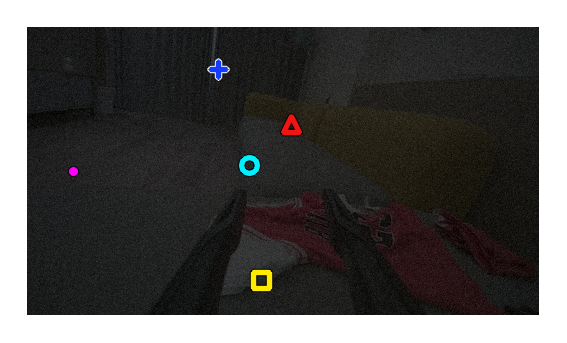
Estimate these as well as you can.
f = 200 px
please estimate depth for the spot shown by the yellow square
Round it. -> Roughly 9 inches
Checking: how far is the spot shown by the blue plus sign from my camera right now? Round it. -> Roughly 123 inches
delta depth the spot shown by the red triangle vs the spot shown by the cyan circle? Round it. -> Roughly 64 inches
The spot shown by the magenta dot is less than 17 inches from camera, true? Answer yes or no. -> No
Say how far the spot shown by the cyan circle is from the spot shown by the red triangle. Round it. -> Roughly 69 inches
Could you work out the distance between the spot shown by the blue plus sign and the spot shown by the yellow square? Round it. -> Roughly 142 inches
